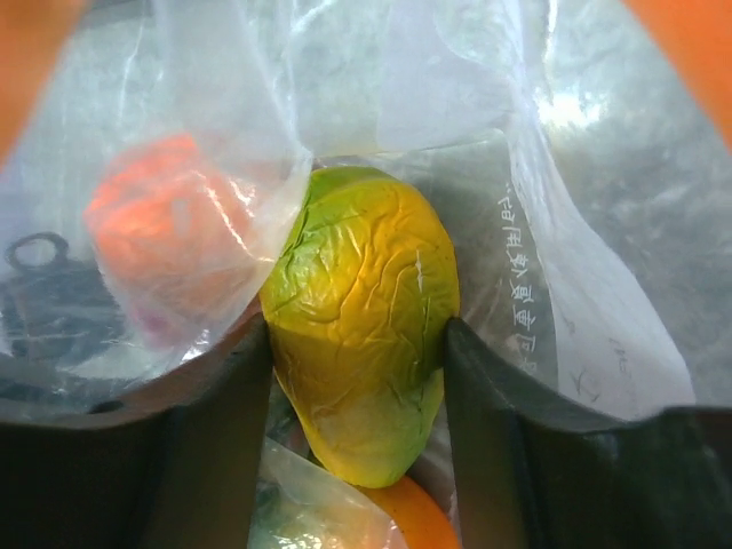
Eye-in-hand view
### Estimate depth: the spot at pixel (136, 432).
6.2 cm

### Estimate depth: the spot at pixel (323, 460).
15.1 cm

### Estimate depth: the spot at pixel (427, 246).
12.7 cm

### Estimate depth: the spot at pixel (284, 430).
17.0 cm

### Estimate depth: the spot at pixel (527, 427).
6.2 cm

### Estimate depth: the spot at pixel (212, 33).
22.4 cm

